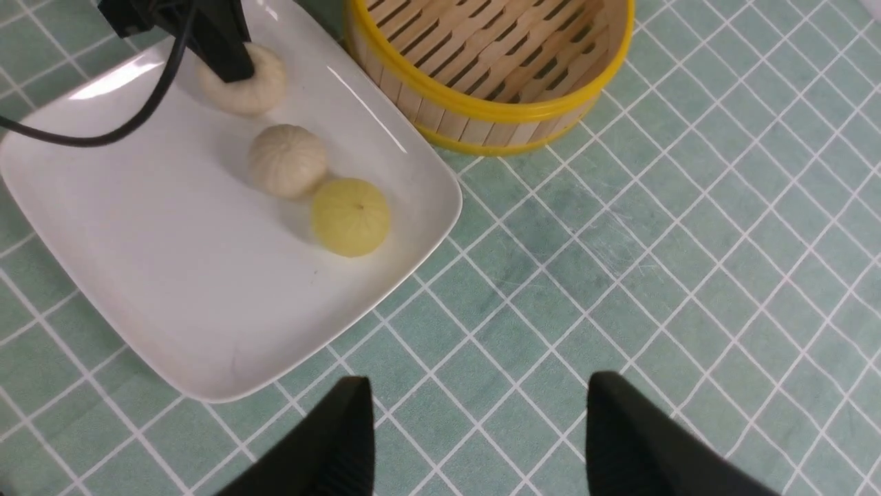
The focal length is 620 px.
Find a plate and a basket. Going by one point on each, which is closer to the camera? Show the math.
Plate: at (190, 255), depth ≈ 42.3 cm
Basket: at (493, 69), depth ≈ 49.6 cm
Depths: 42.3 < 49.6
Closer to the camera: plate
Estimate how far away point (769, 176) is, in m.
0.556
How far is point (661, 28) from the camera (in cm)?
58.4
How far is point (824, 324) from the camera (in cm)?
51.8
